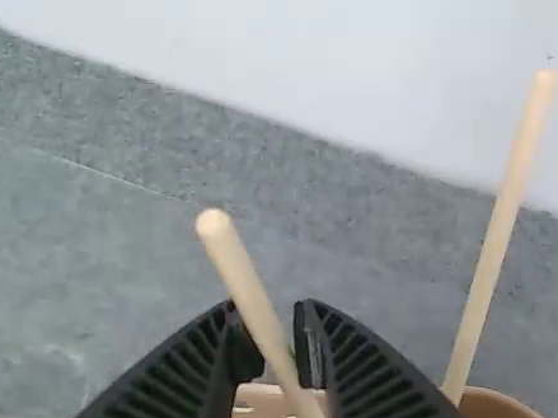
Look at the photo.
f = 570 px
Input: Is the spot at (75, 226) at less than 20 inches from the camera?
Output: yes
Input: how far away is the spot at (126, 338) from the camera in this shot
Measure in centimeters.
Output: roughly 34.9 centimeters
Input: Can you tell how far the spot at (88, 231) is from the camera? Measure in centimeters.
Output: roughly 38.0 centimeters
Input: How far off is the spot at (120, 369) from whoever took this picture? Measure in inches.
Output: roughly 13.4 inches
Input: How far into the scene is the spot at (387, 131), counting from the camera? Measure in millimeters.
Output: roughly 427 millimeters
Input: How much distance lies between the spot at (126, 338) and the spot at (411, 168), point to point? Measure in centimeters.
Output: roughly 24.5 centimeters
